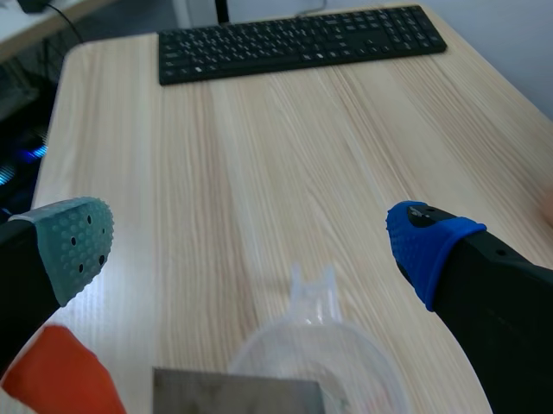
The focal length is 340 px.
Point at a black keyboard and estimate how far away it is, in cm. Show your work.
Location: (202, 53)
Edge pixels: (159, 58), (433, 26)
Apparent size = √((433 − 159)² + (58 − 26)²) = 276 px
Real size ≈ 41.4 cm
Distance from the camera = focal length × real size / apparent size = 340 × 41.4 / 276 = 51.0 cm
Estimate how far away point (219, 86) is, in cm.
45.8
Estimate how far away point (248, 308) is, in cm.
28.3
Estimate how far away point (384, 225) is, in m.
0.329
